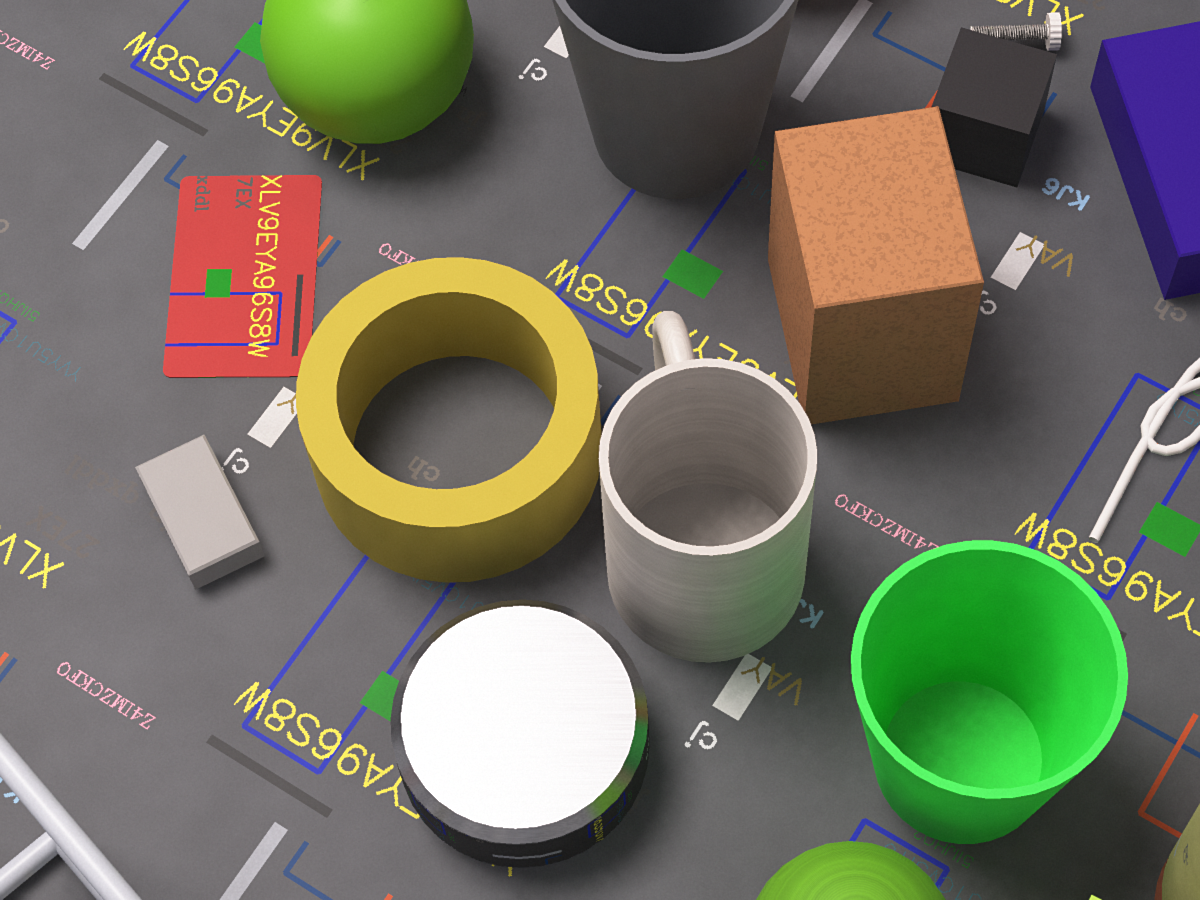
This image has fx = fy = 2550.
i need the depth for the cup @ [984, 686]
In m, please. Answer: 0.868 meters
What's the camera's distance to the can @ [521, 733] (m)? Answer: 0.833 meters
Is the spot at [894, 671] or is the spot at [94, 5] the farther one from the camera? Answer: the spot at [94, 5]
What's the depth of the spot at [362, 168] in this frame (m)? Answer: 0.970 meters
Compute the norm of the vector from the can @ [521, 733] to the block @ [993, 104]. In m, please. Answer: 0.293 meters
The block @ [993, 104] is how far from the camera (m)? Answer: 0.930 meters
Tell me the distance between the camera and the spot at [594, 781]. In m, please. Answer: 0.825 meters
